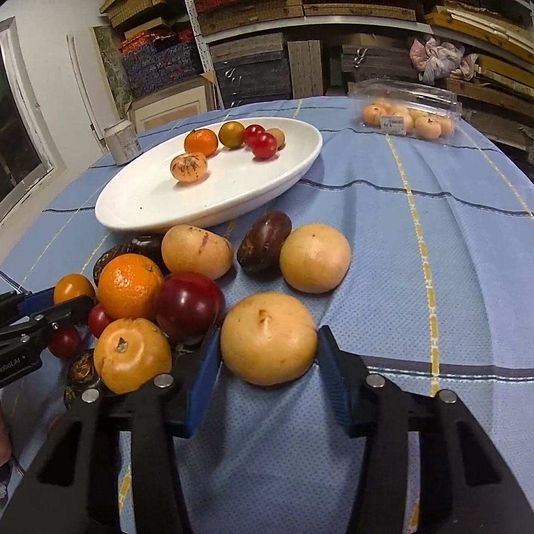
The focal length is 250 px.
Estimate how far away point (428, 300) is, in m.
0.132
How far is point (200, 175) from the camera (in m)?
0.247
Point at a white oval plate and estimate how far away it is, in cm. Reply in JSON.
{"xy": [143, 197], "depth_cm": 26.4}
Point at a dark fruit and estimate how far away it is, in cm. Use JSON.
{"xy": [191, 303], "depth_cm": 12.0}
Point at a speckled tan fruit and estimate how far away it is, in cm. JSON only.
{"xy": [268, 340], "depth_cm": 10.2}
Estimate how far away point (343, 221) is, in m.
0.188
